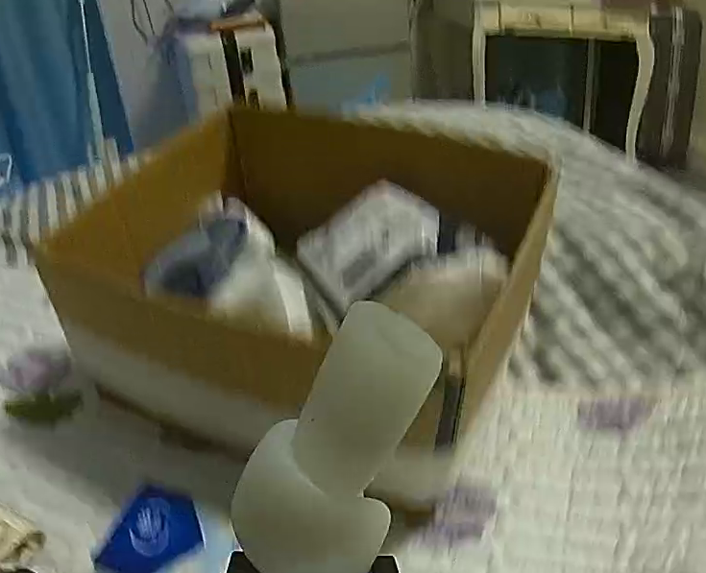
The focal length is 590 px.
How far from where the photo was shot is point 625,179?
45.9 cm

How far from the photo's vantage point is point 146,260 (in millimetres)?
348

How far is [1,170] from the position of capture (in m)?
1.468

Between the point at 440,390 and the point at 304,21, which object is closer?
the point at 440,390

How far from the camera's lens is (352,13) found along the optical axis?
1677mm

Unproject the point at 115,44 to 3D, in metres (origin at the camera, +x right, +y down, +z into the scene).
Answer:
(-0.786, -0.881, 1.831)

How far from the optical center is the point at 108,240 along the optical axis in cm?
31.2

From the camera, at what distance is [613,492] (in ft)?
0.877

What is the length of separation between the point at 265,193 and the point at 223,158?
3.9cm

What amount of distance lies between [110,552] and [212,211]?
238 mm

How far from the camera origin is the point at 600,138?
7.586 feet

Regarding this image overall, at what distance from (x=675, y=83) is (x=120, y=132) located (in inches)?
82.04

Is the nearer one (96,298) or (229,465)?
(96,298)

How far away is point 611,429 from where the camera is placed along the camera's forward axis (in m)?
0.298

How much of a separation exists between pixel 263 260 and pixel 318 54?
5.228ft

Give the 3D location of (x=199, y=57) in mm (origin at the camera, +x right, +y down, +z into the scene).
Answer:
(-414, -669, 1562)

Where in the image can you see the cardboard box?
(159,235)
